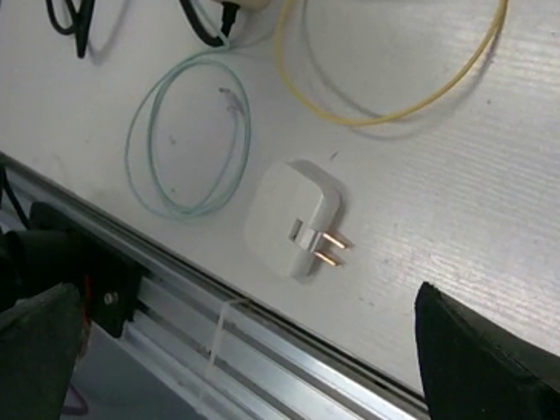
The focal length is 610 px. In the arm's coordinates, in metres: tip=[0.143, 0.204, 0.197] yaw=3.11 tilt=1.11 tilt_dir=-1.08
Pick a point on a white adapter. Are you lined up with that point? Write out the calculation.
White adapter: at (296, 202)
Going straight down, the gripper lands at: (547, 267)
Offset right in the picture ≈ -0.144 m
Offset up in the picture ≈ 0.035 m
Picture right, in the arm's axes = (cos(yaw), sin(yaw)) = (cos(3.11), sin(3.11)) = (-1.000, 0.032)
Picture up, in the arm's axes = (-sin(yaw), cos(yaw)) = (-0.032, -1.000)
Move = offset right × picture right + offset up × picture up = -0.144 × (-1.000, 0.032) + 0.035 × (-0.032, -1.000) = (0.143, -0.040) m
New position = tip + move = (0.143, 0.204) + (0.143, -0.040) = (0.286, 0.164) m
Distance to move = √(0.143² + (-0.040)²) = 0.148 m
Lined up (within 0.02 m)? 0.148 ≥ 0.02, so no
